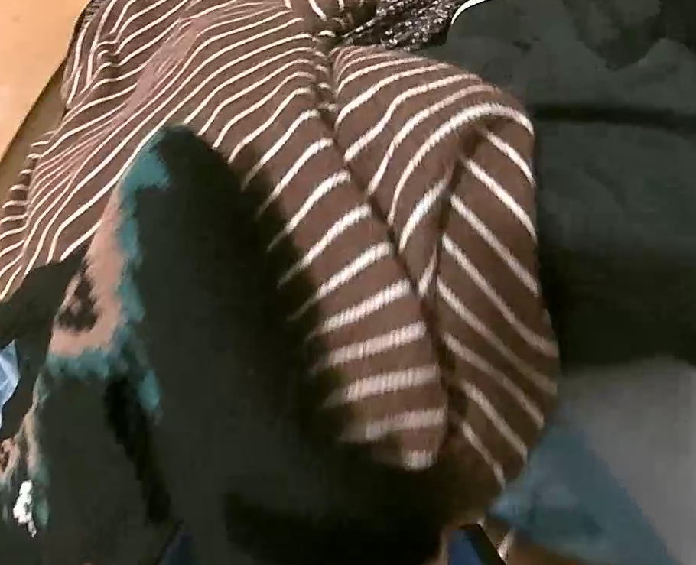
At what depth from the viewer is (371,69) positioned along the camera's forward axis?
0.17 m

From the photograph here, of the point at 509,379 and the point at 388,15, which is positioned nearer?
the point at 509,379

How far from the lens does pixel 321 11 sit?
0.727 ft

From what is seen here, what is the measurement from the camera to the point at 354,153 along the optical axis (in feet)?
0.51

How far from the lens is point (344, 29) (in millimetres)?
225

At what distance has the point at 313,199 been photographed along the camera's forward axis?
15.3cm

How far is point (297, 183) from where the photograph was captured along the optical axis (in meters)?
0.16

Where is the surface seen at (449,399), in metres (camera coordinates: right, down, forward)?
(0.031, 0.034, 0.138)

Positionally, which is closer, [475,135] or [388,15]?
[475,135]

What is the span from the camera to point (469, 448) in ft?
0.46

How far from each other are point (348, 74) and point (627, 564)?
8.05 inches

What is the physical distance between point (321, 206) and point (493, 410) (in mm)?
85

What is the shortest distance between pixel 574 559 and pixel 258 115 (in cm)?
19.9

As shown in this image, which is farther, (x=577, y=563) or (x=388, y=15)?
(x=388, y=15)

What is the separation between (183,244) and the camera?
0.14 meters

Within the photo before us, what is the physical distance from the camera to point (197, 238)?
0.463ft

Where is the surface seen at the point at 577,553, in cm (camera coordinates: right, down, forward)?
(8.3, 8.8, 13.2)

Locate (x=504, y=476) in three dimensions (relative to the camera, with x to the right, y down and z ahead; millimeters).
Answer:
(55, 64, 146)

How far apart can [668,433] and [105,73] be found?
0.38 metres

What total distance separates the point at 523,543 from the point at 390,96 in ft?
0.54
